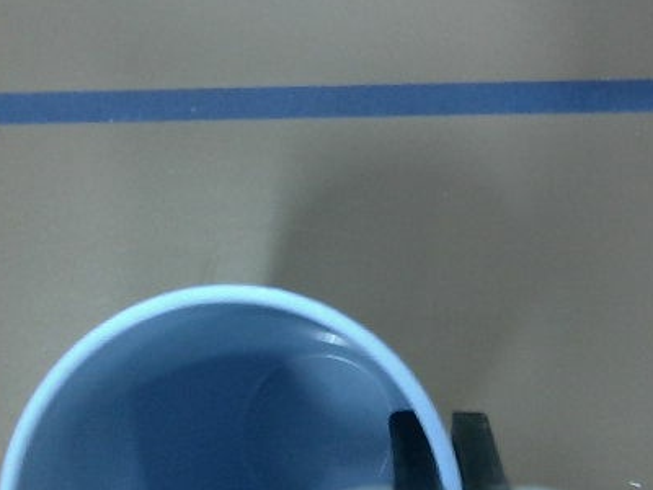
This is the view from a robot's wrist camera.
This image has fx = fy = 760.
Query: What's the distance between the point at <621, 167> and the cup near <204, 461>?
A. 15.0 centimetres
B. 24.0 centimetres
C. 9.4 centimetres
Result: A
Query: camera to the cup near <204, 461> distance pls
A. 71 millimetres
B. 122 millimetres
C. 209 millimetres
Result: C
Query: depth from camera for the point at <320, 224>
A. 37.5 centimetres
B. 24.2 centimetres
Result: B
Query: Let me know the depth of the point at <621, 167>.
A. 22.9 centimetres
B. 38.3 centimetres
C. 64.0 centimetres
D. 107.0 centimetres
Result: A
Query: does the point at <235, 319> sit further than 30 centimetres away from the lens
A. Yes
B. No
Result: B
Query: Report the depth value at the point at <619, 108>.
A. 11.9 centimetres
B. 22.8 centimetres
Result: B
